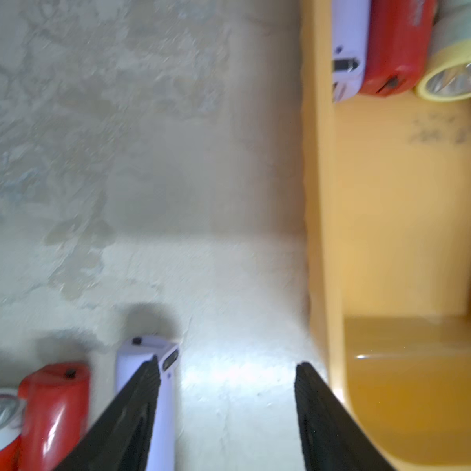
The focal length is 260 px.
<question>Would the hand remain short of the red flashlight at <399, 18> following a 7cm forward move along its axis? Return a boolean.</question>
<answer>true</answer>
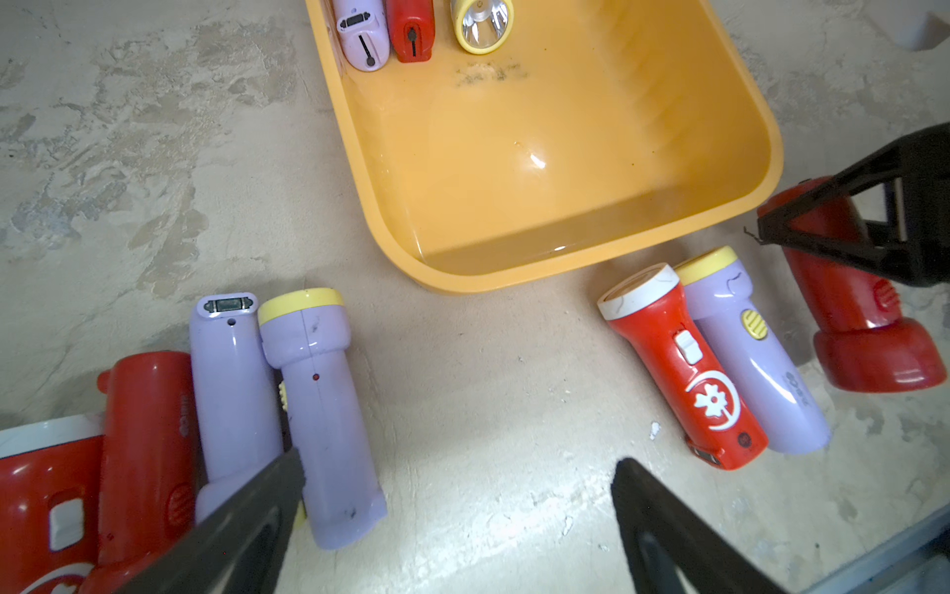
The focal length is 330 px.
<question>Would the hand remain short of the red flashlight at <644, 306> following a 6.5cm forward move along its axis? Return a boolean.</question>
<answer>true</answer>
